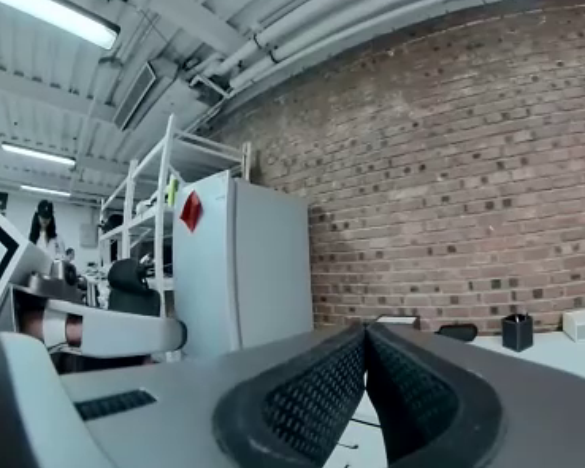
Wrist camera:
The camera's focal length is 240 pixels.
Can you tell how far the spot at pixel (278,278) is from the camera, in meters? Around 1.175m.
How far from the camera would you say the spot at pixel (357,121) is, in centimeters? Approximately 126.7cm.
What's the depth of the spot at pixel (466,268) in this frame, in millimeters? It's about 867mm away.
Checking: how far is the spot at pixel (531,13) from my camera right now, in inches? The spot at pixel (531,13) sits about 21.0in away.
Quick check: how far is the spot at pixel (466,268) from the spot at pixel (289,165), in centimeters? Somewhere around 124.8cm.
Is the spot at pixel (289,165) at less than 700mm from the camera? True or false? False.
